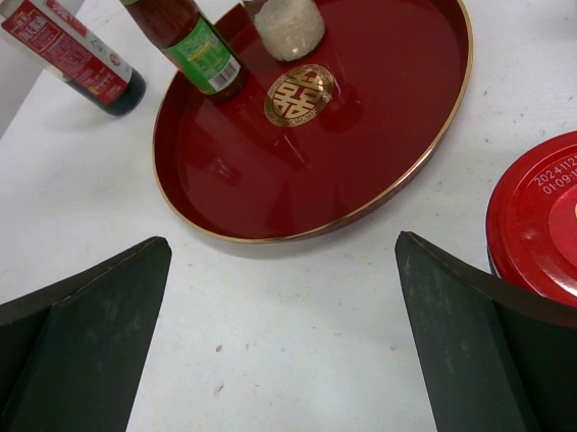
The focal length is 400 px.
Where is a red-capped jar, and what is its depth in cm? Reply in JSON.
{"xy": [553, 217], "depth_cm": 11.5}
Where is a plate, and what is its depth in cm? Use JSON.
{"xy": [254, 172], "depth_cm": 35.2}
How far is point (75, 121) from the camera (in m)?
0.54
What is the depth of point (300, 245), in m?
0.30
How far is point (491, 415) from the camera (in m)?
0.08
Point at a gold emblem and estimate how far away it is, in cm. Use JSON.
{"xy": [301, 93], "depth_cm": 36.9}
